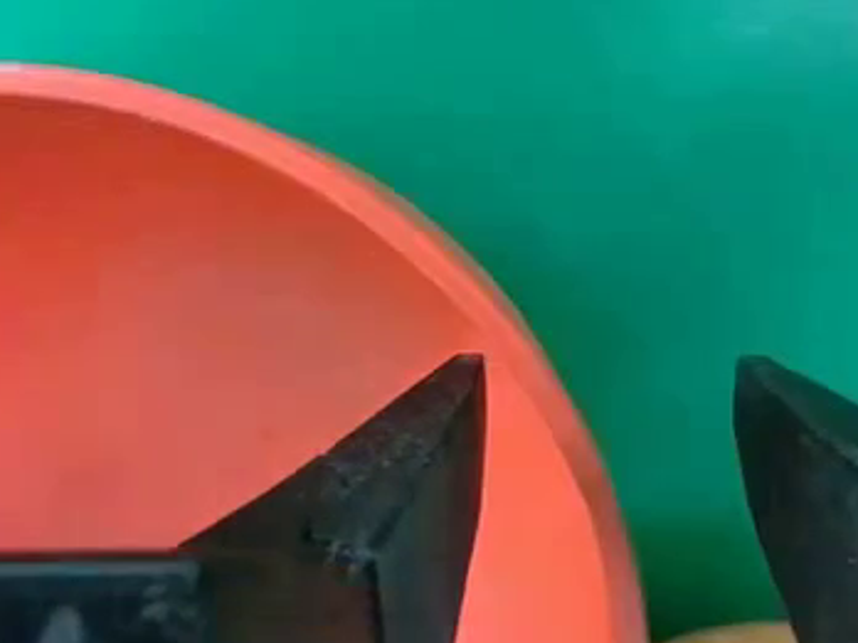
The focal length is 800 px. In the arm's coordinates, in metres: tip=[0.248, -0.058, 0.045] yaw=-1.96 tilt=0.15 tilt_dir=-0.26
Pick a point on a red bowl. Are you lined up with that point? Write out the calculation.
Red bowl: at (65, 365)
Where the gripper would land: (593, 279)
Offset right in the picture ≈ -0.102 m
Offset up in the picture ≈ -0.010 m
Picture right, in the arm's axes = (cos(yaw), sin(yaw)) = (cos(-1.96), sin(-1.96)) = (-0.379, -0.925)
Picture up, in the arm's axes = (-sin(yaw), cos(yaw)) = (0.925, -0.379)
Move = offset right × picture right + offset up × picture up = -0.102 × (-0.379, -0.925) + (-0.010) × (0.925, -0.379) = (0.029, 0.098) m
Goal = tip + move = (0.248, -0.058) + (0.029, 0.098) = (0.277, 0.040) m
Distance to move = √(0.029² + 0.098²) = 0.102 m
Lined up (within 0.02 m)? 0.102 ≥ 0.02, so no
